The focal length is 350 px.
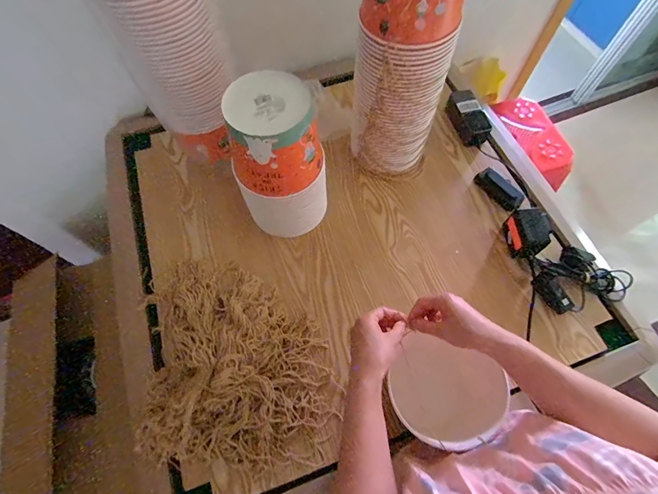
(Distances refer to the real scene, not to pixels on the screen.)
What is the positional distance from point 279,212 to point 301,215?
4.5cm

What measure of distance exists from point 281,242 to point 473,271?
388 mm

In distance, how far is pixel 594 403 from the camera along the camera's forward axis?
38.2cm

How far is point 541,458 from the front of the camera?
1.101 feet

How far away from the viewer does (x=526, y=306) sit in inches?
25.58

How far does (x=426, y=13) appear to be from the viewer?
0.479 m

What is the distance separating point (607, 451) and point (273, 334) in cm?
45.6

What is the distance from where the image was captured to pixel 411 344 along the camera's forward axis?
1.813ft

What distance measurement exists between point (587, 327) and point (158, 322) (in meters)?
0.780

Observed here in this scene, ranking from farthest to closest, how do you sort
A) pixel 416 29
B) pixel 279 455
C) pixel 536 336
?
pixel 536 336
pixel 279 455
pixel 416 29

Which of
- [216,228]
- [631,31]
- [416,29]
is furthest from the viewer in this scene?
[631,31]

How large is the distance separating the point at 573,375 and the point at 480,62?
1.156 m

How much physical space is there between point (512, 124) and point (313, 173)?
2.679 feet

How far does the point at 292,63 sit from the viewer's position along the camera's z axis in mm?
824

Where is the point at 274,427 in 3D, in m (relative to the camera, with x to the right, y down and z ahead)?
(-0.087, 0.287, 0.552)

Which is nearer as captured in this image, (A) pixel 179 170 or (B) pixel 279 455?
(B) pixel 279 455

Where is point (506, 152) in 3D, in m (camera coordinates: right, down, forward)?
(0.411, -0.218, 0.806)

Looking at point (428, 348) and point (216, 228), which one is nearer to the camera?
point (428, 348)

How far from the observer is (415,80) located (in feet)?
1.841

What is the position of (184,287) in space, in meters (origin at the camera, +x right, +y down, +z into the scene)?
(-0.270, 0.076, 0.650)

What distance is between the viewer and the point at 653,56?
1767 mm

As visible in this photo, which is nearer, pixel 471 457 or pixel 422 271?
pixel 471 457

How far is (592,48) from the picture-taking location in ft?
6.693
